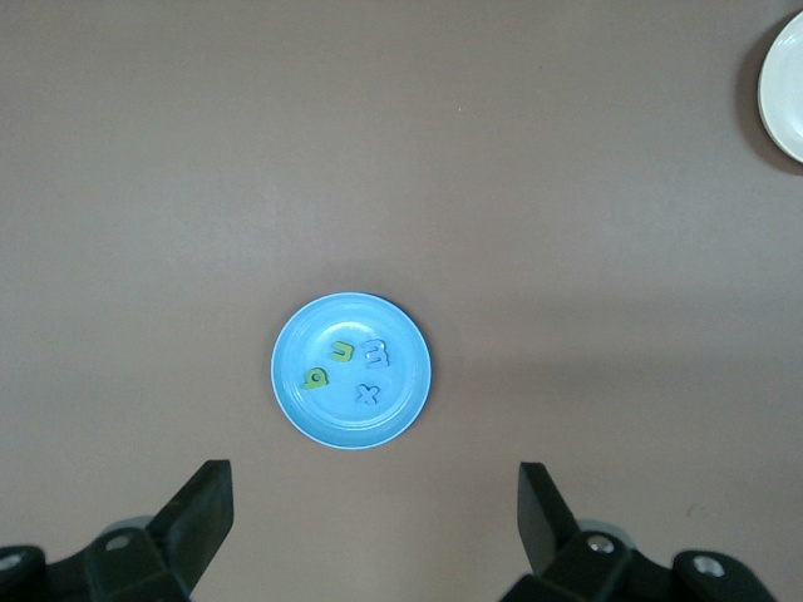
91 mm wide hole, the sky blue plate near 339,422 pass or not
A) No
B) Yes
A
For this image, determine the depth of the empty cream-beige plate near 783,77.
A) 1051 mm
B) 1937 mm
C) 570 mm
C
